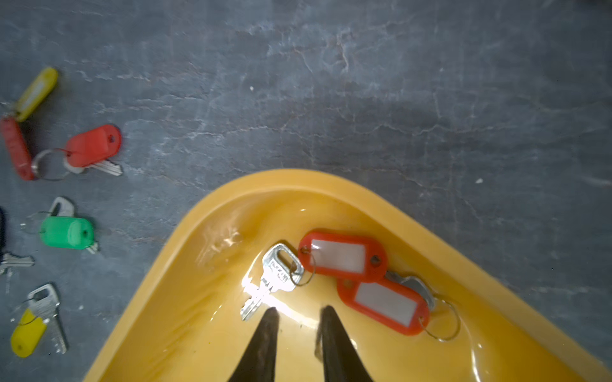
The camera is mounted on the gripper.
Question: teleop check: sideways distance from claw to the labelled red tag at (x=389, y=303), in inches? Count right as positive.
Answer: 1.8

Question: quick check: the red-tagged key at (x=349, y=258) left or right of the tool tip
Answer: right

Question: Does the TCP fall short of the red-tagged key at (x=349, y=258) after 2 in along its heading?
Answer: nope

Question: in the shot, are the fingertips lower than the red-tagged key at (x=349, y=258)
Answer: yep

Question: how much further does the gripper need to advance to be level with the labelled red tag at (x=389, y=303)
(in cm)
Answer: 1.4

